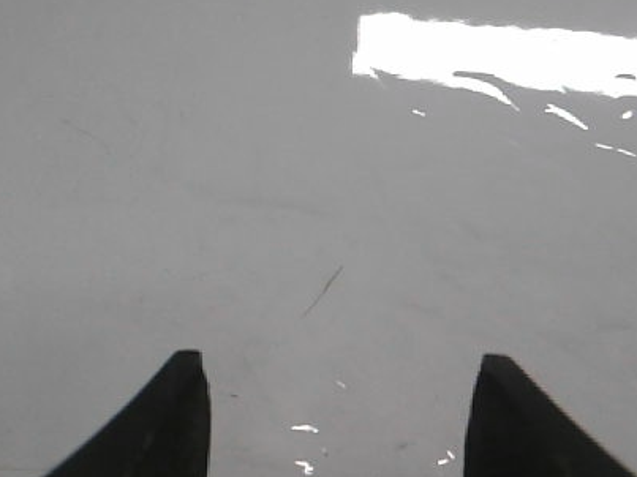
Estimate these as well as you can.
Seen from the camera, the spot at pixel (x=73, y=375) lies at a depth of 21.9cm.
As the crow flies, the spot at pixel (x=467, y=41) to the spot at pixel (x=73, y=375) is 15.4cm.
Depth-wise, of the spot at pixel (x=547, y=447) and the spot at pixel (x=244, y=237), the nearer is the spot at pixel (x=547, y=447).
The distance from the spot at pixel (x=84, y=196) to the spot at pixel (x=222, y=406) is 7.1cm.
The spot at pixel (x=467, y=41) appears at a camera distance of 24.4cm.
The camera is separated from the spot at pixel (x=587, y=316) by 23.2cm.
